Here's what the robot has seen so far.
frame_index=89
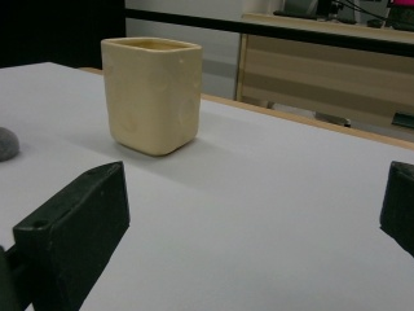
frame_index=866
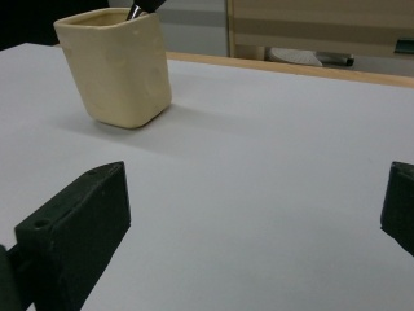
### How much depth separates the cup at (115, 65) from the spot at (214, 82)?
Close to 14.2 centimetres.

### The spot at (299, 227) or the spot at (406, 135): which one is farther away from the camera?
The spot at (406, 135), it's more distant.

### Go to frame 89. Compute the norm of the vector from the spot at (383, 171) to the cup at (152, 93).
It's about 26.4 centimetres.

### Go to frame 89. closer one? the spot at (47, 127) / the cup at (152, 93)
The cup at (152, 93), it seems.

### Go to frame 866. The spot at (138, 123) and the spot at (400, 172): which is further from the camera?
I think the spot at (138, 123).

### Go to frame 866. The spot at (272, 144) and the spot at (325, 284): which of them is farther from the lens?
I think the spot at (272, 144).

